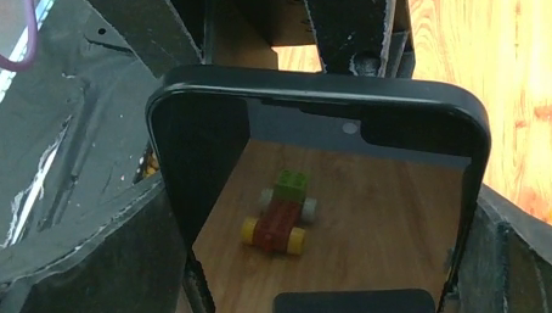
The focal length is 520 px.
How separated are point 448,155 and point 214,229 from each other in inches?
2.41

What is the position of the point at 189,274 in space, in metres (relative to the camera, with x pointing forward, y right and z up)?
(0.145, -0.022, -0.031)

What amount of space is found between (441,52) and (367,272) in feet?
1.088

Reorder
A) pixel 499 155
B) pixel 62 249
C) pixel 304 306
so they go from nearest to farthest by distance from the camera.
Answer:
pixel 62 249 → pixel 304 306 → pixel 499 155

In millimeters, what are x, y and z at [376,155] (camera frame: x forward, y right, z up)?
(110, 22, 0)

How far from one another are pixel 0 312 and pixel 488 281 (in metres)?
0.084

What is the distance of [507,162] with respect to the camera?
0.388 metres

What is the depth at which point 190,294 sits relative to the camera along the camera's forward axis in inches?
5.86

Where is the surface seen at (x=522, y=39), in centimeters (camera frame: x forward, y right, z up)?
(42.5, 21.5, 10.1)

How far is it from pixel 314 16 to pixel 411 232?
0.182ft

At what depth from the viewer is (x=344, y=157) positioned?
11.2 cm

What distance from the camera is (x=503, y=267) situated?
9.1cm

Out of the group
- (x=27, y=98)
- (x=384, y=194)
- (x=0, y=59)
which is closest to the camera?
(x=384, y=194)

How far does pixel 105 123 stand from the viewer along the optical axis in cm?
41.2

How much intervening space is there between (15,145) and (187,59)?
0.317 metres

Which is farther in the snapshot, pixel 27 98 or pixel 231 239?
pixel 27 98

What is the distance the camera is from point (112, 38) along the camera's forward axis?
43.1 cm

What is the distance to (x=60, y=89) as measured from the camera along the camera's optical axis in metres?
0.421

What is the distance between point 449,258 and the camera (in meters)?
0.127

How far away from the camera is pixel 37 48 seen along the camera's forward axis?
0.434 m

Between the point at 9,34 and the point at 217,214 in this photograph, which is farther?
the point at 9,34

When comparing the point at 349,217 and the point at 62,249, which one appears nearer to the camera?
the point at 62,249

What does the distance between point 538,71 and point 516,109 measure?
4.4 centimetres
